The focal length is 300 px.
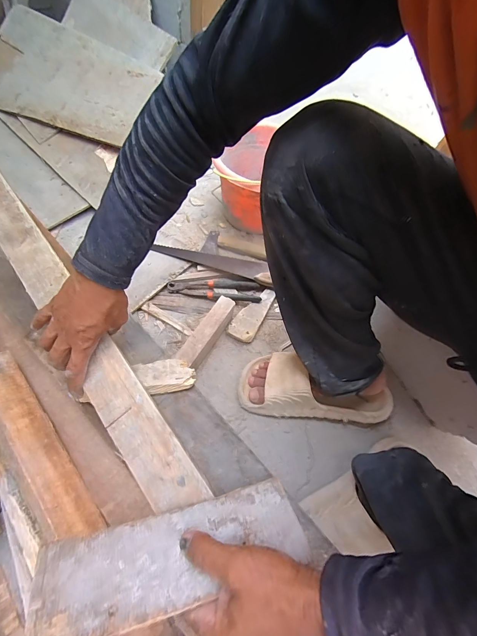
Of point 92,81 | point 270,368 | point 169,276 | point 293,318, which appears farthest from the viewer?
point 92,81

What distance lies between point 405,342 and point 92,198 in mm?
870

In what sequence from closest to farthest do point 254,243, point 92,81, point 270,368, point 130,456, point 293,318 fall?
1. point 130,456
2. point 293,318
3. point 270,368
4. point 254,243
5. point 92,81

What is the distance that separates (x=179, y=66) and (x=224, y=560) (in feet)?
1.47

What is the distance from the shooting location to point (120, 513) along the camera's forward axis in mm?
441

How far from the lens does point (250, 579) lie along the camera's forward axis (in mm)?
271

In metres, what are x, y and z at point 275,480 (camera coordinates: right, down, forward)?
(0.043, 0.192, 0.384)

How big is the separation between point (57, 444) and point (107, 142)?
0.80 m

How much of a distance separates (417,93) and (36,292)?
5.333 feet

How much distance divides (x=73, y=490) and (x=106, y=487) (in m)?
0.04

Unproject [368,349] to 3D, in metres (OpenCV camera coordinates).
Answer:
(0.197, 0.045, 0.478)

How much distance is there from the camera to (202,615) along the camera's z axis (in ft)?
0.92

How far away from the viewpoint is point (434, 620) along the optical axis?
0.23 m

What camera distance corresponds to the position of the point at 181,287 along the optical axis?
27.69 inches

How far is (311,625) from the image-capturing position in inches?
10.23

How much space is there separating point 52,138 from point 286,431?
43.22 inches

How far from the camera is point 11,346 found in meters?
0.54

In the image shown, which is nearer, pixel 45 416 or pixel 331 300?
pixel 331 300

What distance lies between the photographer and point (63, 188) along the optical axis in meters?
0.83

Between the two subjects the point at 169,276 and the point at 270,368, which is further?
the point at 169,276

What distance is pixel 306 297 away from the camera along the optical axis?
0.41 meters

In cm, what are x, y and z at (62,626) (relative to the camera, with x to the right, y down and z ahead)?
(-14.4, 24.8, 25.9)
